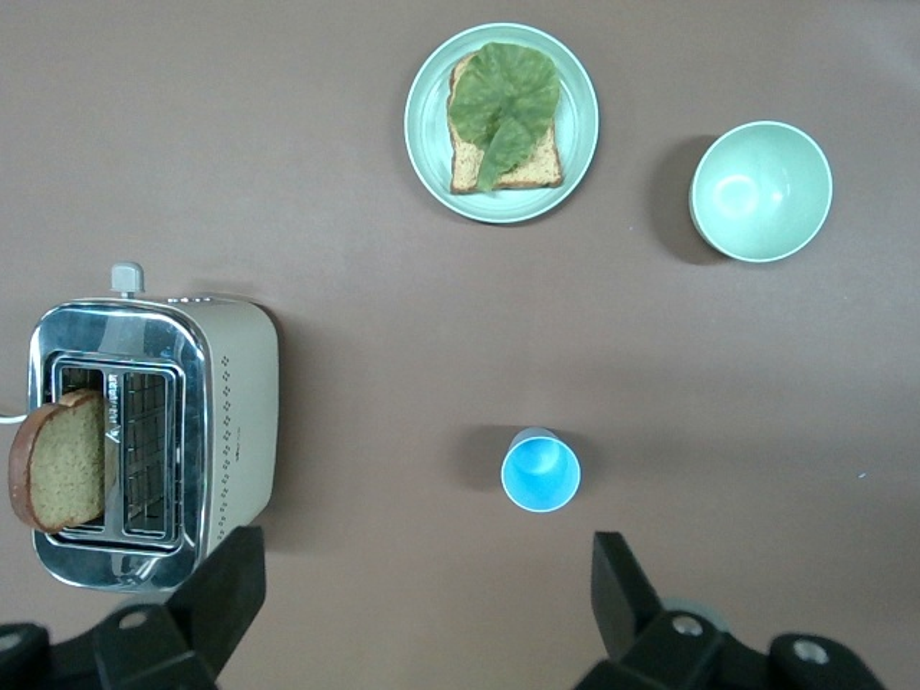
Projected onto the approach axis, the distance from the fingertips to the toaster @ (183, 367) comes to 29.0 centimeters.
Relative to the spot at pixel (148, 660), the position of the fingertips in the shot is higher.
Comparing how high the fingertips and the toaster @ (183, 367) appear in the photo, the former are lower.
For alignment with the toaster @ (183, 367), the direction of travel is left.
